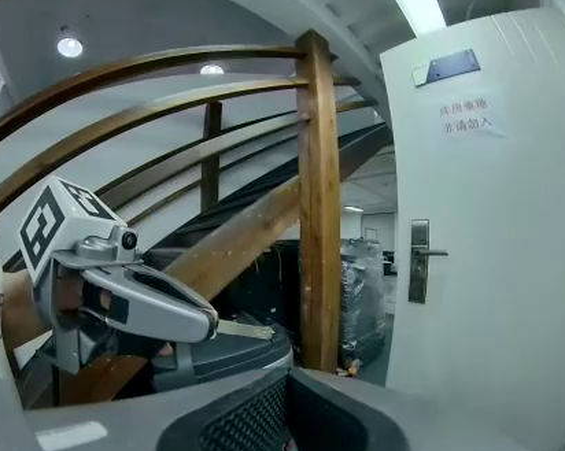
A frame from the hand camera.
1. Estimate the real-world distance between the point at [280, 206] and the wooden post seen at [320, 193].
7.9 inches
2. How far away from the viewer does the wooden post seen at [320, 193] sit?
39.3 inches
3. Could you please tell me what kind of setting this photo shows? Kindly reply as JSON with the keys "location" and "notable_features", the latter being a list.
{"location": "indoors, beside a staircase", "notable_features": ["wooden stair railing", "white door with a metal handle", "ceiling lights"]}
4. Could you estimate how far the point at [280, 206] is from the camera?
40.1 inches
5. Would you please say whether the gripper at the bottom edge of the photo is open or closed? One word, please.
Open
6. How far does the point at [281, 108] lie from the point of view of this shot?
110.2 inches
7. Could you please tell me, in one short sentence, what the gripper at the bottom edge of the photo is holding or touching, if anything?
It doesn't appear to be holding anything.
